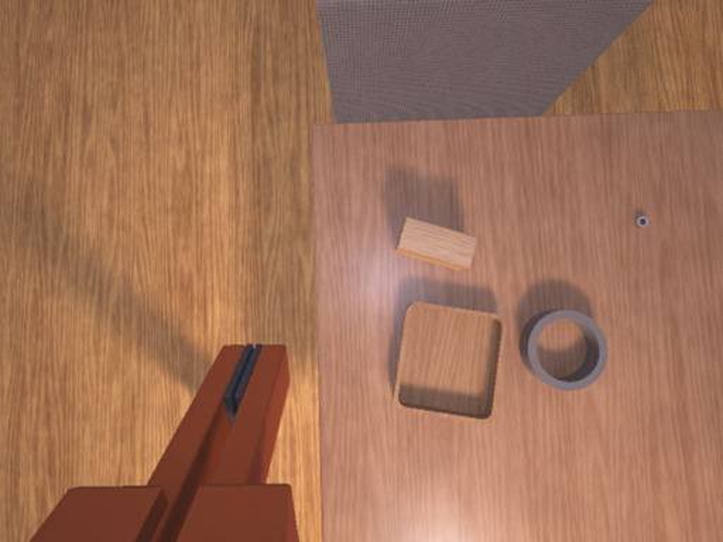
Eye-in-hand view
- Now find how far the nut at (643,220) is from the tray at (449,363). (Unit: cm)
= 31.3
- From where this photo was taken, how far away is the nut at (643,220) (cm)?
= 43.9
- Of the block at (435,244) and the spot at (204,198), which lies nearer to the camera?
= block at (435,244)
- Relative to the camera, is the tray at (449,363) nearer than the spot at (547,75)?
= yes
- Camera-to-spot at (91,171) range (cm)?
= 110.5
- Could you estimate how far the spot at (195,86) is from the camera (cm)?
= 112.5
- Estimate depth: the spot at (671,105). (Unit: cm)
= 111.3
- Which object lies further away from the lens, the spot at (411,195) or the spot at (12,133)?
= spot at (12,133)
